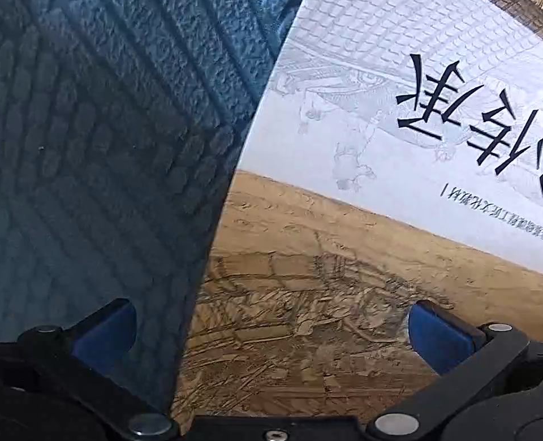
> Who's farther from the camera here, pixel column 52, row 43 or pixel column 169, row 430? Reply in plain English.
Seen from the camera, of pixel column 52, row 43 and pixel column 169, row 430 the further one is pixel column 52, row 43.
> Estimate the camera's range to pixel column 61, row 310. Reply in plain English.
The distance from the camera to pixel column 61, row 310 is 141 mm.
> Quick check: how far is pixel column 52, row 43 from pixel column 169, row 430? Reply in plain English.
Going straight from pixel column 52, row 43 to pixel column 169, row 430 covers 104 mm.
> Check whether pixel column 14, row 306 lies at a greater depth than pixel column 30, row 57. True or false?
true
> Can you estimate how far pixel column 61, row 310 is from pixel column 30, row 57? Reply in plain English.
distance from pixel column 30, row 57 to pixel column 61, row 310 is roughly 90 mm
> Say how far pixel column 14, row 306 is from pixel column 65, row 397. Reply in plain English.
Pixel column 65, row 397 lies at a distance from pixel column 14, row 306 of about 83 mm.
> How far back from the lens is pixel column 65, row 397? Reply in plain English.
Pixel column 65, row 397 lies at roughly 68 mm from the camera.
